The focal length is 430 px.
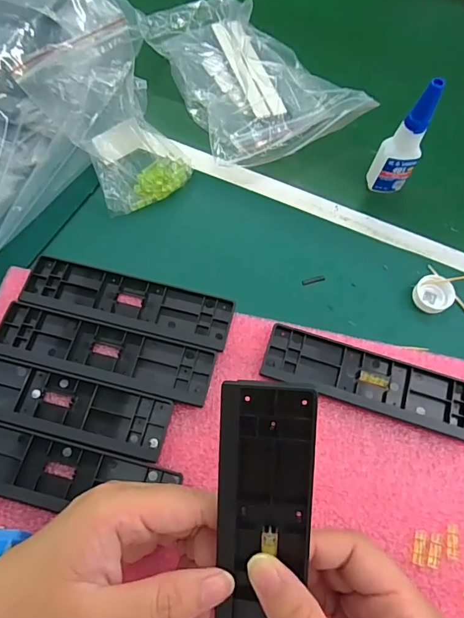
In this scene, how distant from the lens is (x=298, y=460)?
0.19 m

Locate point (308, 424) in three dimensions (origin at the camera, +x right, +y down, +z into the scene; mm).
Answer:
(33, 51, 188)

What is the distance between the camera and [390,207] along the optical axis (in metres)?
0.45

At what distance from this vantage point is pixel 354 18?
62.7 centimetres

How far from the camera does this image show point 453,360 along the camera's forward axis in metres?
0.33

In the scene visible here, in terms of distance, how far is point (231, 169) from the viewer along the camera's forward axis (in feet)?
1.35

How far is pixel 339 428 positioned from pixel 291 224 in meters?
0.18

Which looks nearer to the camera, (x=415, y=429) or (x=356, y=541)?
(x=356, y=541)

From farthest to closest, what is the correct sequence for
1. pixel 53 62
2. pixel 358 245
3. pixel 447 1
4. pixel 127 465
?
pixel 447 1
pixel 358 245
pixel 53 62
pixel 127 465

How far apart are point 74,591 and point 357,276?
0.991 feet

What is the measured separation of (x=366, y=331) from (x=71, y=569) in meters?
0.27

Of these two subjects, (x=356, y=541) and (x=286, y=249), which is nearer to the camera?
(x=356, y=541)

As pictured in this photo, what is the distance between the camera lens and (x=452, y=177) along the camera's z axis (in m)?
0.46

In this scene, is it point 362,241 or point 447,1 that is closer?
point 362,241

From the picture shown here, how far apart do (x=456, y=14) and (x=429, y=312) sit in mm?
475

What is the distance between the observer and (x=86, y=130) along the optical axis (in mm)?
380

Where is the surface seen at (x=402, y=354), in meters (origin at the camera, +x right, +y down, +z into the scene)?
(0.128, 0.035, 0.326)

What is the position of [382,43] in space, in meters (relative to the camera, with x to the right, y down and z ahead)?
(0.208, -0.367, 0.605)

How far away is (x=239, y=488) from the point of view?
0.639 feet

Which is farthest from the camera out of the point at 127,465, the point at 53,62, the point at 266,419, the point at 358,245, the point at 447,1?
the point at 447,1

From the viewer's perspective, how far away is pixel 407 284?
37.2cm

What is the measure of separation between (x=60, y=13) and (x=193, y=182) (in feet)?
0.61

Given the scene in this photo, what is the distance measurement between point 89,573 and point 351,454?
183mm
